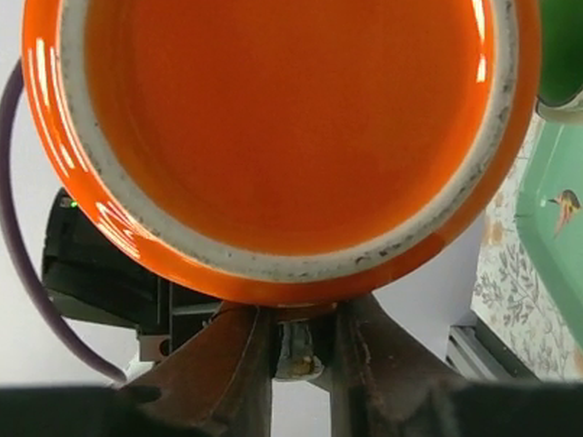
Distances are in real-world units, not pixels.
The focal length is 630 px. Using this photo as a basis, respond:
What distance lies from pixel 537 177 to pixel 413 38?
55.5 cm

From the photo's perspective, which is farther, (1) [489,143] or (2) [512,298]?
(2) [512,298]

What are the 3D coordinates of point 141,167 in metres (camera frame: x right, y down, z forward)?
(-0.023, -0.008, 0.095)

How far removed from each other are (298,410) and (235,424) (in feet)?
2.716

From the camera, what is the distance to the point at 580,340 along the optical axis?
1.622ft

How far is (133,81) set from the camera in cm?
9.6

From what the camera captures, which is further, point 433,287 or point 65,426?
point 433,287

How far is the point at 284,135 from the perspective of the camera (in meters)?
0.100

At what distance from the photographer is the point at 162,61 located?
0.097 m

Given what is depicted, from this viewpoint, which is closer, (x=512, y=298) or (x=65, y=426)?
(x=65, y=426)

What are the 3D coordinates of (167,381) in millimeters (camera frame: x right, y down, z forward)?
(-14, 19, 74)

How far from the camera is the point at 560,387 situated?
3.3 cm

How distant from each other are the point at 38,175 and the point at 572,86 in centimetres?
58.9

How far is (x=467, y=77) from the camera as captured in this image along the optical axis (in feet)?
0.325

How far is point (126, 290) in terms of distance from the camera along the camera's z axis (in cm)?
29.7

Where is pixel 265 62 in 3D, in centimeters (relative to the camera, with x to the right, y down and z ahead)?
(-0.4, -2.5, 9.9)

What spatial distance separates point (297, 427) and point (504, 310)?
0.328 meters

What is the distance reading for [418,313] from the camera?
0.828 metres

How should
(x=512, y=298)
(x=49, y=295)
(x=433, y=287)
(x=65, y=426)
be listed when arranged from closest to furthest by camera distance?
(x=65, y=426) → (x=49, y=295) → (x=512, y=298) → (x=433, y=287)

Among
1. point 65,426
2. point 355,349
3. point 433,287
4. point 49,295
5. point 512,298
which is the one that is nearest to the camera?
point 65,426

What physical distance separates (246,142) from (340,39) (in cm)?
2.2

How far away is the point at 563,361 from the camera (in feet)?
1.798
